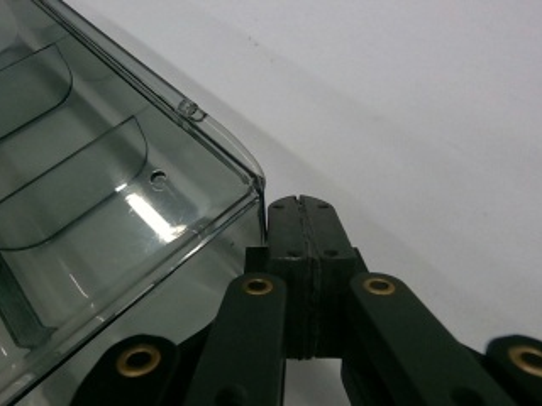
### How far into the scene is the spot at [175, 132], counting from the camera?
Somewhere near 5.9in.

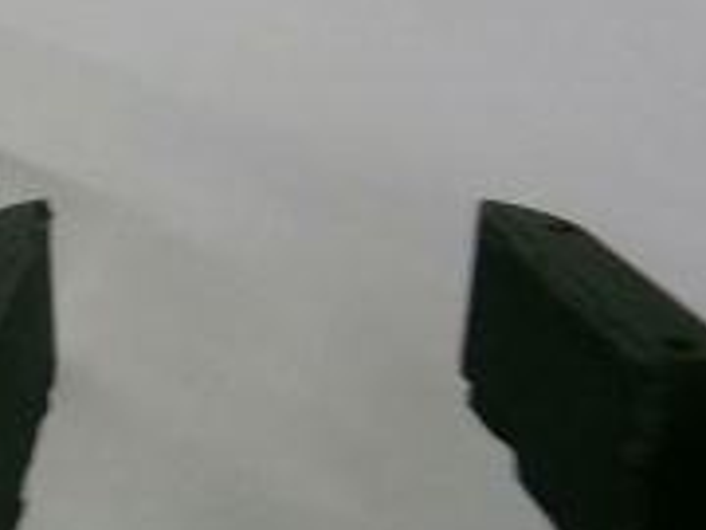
### How far into the scene is the spot at [433, 206], counting from the camera?
Somewhere near 7.9in.

